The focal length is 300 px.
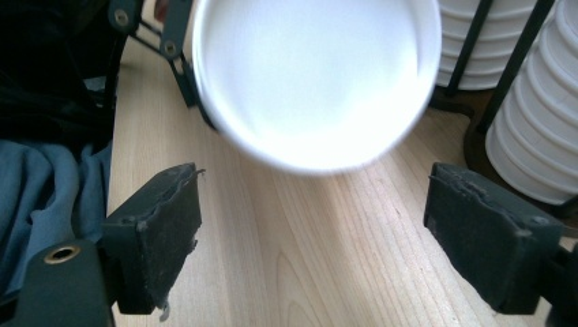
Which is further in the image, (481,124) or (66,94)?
(66,94)

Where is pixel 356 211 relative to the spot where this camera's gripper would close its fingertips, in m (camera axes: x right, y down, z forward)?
(0.036, 0.026, 0.085)

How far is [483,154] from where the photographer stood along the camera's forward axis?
0.620ft

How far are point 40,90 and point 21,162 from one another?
0.250 ft

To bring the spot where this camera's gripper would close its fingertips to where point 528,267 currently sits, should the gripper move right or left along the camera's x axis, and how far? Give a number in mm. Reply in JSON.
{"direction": "right", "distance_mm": 42}

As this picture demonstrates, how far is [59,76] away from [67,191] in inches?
5.03

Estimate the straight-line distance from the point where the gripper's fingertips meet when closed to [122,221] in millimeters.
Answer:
66

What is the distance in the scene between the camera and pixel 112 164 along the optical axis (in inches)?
10.50

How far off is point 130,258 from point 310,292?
13.4 centimetres

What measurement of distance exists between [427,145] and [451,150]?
0.016 metres

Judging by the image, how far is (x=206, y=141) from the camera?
258 millimetres

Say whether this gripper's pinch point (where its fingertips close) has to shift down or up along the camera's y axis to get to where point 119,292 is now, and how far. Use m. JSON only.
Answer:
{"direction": "down", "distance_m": 0.022}

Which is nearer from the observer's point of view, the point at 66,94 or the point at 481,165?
the point at 481,165

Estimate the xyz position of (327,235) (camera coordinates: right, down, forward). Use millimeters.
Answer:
(26, 47, 193)

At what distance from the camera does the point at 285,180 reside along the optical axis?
0.221m

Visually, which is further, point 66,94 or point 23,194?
point 66,94

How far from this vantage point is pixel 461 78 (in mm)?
204

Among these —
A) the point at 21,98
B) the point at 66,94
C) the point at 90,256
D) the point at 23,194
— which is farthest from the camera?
the point at 66,94

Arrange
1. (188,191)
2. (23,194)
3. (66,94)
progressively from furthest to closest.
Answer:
1. (66,94)
2. (23,194)
3. (188,191)

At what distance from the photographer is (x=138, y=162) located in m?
0.261

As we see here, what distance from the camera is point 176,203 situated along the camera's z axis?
0.078m

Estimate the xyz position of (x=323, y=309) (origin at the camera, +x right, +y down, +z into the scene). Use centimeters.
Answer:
(2.0, 8.4, 16.9)

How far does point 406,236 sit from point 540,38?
0.396 feet

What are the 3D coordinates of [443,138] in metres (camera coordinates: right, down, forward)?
(0.112, -0.018, 0.213)

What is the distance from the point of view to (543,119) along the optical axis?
0.456 feet

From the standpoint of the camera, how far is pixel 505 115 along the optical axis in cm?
16.6

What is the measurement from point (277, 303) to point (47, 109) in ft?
0.890
